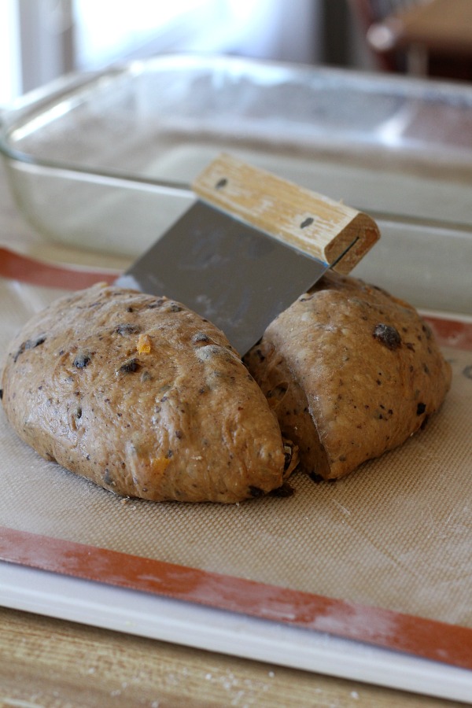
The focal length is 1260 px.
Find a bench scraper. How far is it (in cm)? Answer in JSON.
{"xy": [248, 248], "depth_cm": 78.4}
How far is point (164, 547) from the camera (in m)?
0.660
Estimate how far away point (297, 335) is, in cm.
72.5
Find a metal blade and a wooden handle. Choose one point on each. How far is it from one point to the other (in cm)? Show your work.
Metal blade: at (225, 272), depth ≈ 78.0 cm
Wooden handle: at (288, 212), depth ≈ 77.8 cm
Difference in the image plane ≈ 5.4 cm
Depth difference = 78.0 - 77.8 = 0.2 cm
Total distance = √(difference in the image plane² + depth difference²) = √(5.4² + 0.2²) = 5.4 cm
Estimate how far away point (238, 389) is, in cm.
67.8
